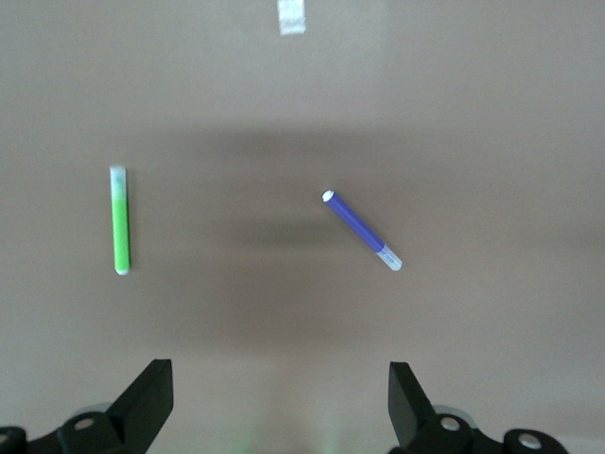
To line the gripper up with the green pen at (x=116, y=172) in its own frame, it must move 106mm up.
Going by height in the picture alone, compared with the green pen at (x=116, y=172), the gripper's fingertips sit lower.
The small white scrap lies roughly 317mm from the fingertips.
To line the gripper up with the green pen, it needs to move 199mm to the left.
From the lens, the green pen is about 404mm away.
